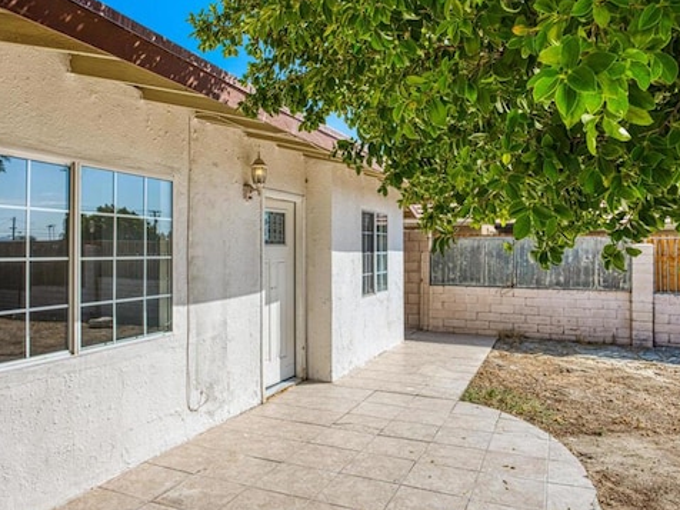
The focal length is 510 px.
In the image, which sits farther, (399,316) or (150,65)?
(399,316)

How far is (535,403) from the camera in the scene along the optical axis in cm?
672

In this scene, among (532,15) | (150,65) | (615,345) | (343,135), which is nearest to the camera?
(532,15)

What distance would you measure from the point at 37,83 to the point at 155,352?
8.15 ft

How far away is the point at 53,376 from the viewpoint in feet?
12.2

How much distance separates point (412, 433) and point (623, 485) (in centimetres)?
193

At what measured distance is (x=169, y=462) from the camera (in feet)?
15.1

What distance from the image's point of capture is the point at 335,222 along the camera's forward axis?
7.71 meters

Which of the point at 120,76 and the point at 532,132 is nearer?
the point at 532,132

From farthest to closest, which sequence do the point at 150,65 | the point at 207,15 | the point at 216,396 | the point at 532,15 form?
1. the point at 216,396
2. the point at 207,15
3. the point at 150,65
4. the point at 532,15

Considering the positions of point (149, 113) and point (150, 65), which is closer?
point (150, 65)

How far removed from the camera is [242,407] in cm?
598

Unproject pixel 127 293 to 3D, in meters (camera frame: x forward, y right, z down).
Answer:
(4.44, -1.88, 0.34)

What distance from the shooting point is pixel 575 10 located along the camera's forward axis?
1.12 meters

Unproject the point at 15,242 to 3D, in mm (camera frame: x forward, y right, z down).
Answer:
(3463, -2278, -91)

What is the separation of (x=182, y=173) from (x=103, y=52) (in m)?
2.06

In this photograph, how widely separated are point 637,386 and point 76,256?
7693 mm

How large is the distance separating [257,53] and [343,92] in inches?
37.2

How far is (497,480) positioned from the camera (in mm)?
4436

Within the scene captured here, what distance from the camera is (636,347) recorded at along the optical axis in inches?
413

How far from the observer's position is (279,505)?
3.92 m

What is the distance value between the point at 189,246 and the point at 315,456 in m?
2.39

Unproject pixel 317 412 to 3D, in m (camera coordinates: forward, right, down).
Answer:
(6.13, -0.27, 1.87)
